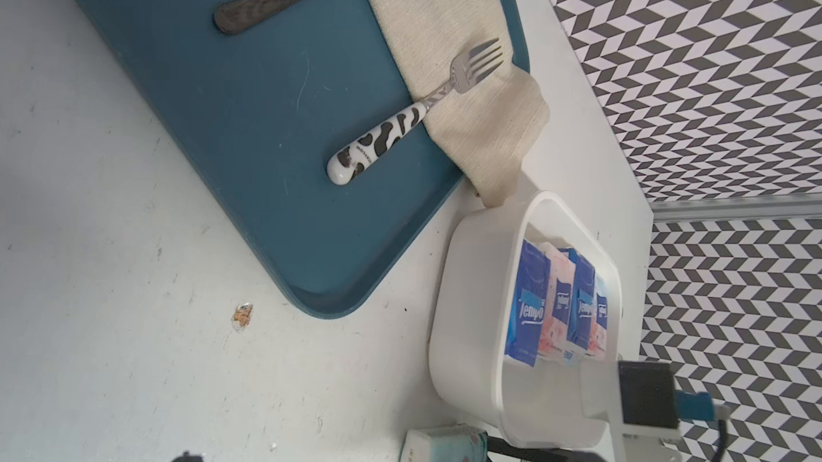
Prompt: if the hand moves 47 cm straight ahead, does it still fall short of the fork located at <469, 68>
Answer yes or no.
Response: no

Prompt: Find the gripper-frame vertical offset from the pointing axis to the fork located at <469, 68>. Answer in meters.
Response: up by 0.066 m

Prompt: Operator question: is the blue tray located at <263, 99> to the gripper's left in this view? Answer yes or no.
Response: yes

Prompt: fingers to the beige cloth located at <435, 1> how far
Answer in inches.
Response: 10.7 in

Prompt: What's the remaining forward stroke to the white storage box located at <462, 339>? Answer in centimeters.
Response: 14.0 cm

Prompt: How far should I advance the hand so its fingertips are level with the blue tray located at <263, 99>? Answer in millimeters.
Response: 138 mm

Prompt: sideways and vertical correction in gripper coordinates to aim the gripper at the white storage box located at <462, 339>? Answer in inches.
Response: right by 2.7 in and down by 3.3 in

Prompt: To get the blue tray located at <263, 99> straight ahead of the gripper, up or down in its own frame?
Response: up

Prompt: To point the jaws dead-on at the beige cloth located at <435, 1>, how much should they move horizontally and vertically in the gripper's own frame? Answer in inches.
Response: right by 2.1 in and up by 4.2 in

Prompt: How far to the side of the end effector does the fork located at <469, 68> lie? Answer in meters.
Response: right by 0.083 m

